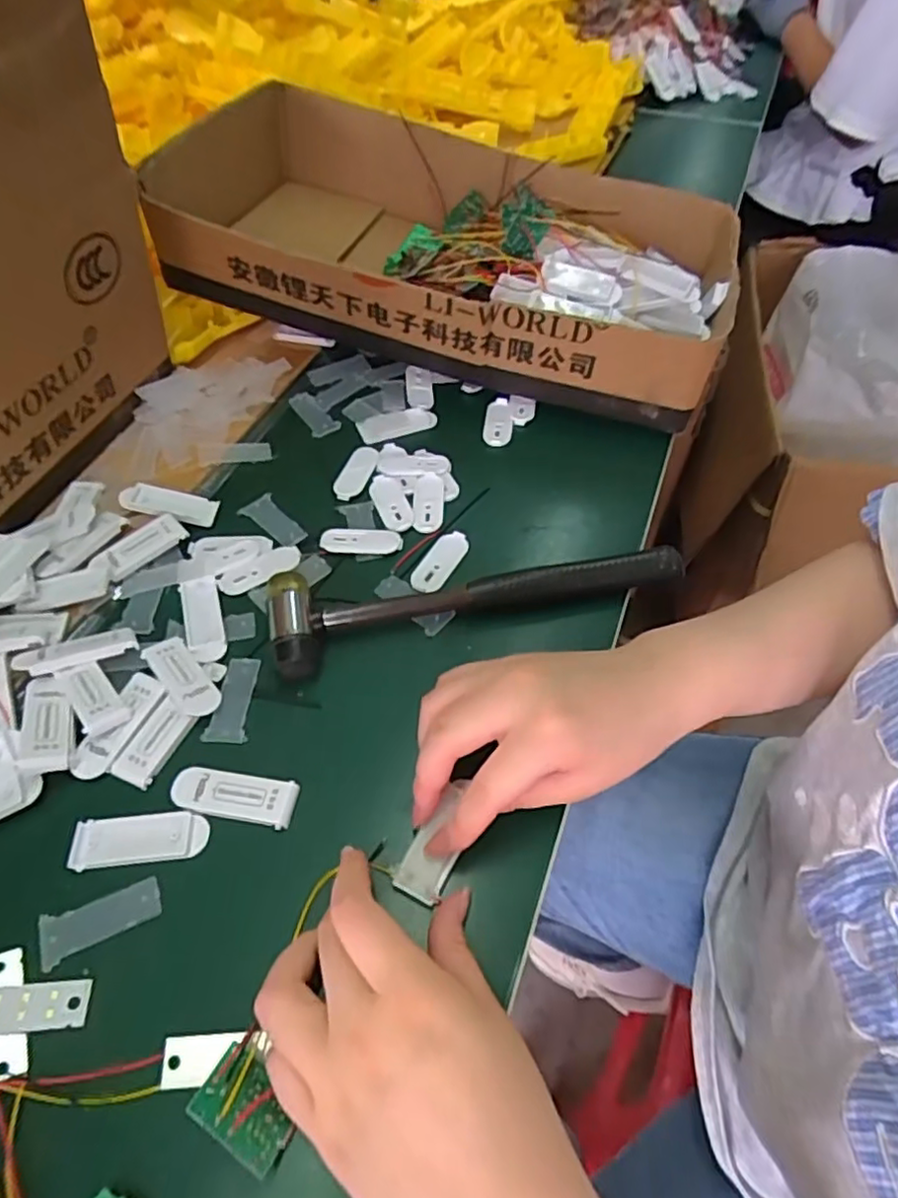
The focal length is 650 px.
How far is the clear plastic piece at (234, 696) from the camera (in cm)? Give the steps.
Endpoints: (238, 658), (222, 743)
Physical size ≈ 4.5 cm
Size in pixels = sqrt((238 - 222)^2 + (743 - 658)^2) = 86 px
Distance = focal length * physical size / size in pixels = 650 * 4.5 / 86 = 34.0 cm
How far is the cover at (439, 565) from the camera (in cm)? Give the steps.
Endpoints: (461, 532), (418, 592)
Physical size ≈ 4.5 cm
Size in pixels = sqrt((461 - 418)^2 + (592 - 532)^2) = 74 px
Distance = focal length * physical size / size in pixels = 650 * 4.5 / 74 = 39.5 cm
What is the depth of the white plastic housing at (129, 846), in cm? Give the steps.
Endpoints: (70, 848), (210, 831)
Physical size ≈ 6.4 cm
Size in pixels = sqrt((210 - 70)^2 + (848 - 831)^2) = 141 px
Distance = focal length * physical size / size in pixels = 650 * 6.4 / 141 = 29.5 cm
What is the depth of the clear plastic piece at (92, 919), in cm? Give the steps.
Endpoints: (38, 948), (159, 887)
Physical size ≈ 5.8 cm
Size in pixels = sqrt((159 - 38)^2 + (948 - 887)^2) = 136 px
Distance = focal length * physical size / size in pixels = 650 * 5.8 / 136 = 27.7 cm
